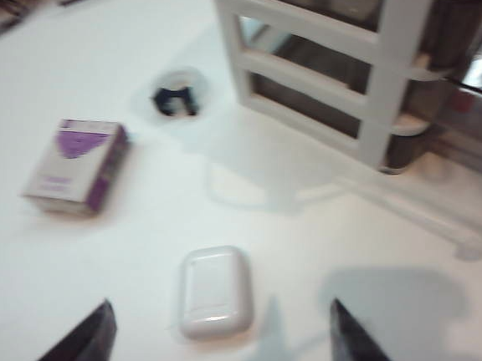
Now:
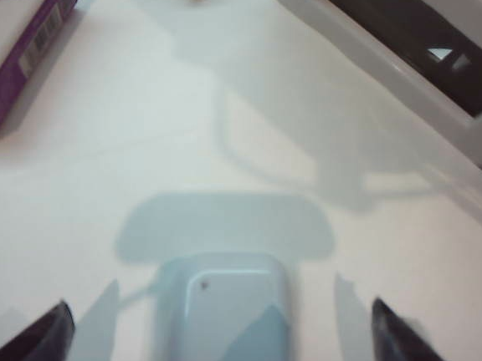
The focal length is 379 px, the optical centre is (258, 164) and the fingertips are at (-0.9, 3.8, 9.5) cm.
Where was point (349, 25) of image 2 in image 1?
[277, 106]
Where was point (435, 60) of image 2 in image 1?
[324, 113]
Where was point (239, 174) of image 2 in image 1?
[222, 208]
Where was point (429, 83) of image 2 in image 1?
[329, 127]
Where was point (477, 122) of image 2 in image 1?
[360, 142]
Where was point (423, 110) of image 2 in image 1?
[333, 143]
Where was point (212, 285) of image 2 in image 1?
[197, 264]
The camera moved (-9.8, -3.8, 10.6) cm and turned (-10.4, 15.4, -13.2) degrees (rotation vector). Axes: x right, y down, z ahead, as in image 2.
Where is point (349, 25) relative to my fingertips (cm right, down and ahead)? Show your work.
Same point in image 1: (277, 106)
Lens distortion: small
With the camera's turn undone = (277, 106) rotated by (10.4, -15.4, 13.2) degrees = (195, 25)
Disparity in x = 195 - 349 = -154 px
Pixels from centre = 195 - 258 = -63 px
Depth = (focal length · move right - pixels from centre · move ahead) / disparity = (379 · (-9.8) - (-63) · 10.6) / (-154) = (-3714.2 - (-667.8)) / (-154) = -3046.4 / (-154) = 19.8 cm
Right of the camera = (x - centre x) · depth / focal length = (349 - 258) · 19.8 / 379 = 4.8 cm
Down from the camera = (y - centre y) · depth / focal length = (25 - 164) · 19.8 / 379 = -7.3 cm
Offset = (right, down, depth) - fingertips = (4.8, -7.3, 19.8) - (-0.9, 3.8, 9.5) = (5.7, -11.1, 10.3) cm
Would the fingertips close on that exact spot? no
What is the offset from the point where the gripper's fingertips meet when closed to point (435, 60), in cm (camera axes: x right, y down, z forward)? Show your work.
Same point in image 1: (324, 113)
Lens distortion: small
With the camera's turn undone = (324, 113) rotated by (10.4, -15.4, 13.2) degrees = (241, 47)
Disparity in x = 241 - 435 = -194 px
Pixels from centre = 241 - 258 = -17 px
Depth = (focal length · move right - pixels from centre · move ahead) / disparity = (379 · (-9.8) - (-17) · 10.6) / (-194) = (-3714.2 - (-180.2)) / (-194) = -3534 / (-194) = 18.2 cm
Right of the camera = (x - centre x) · depth / focal length = (435 - 258) · 18.2 / 379 = 8.5 cm
Down from the camera = (y - centre y) · depth / focal length = (60 - 164) · 18.2 / 379 = -5.0 cm
Offset = (right, down, depth) - fingertips = (8.5, -5.0, 18.2) - (-0.9, 3.8, 9.5) = (9.4, -8.8, 8.7) cm
Would the fingertips close on that exact spot? no
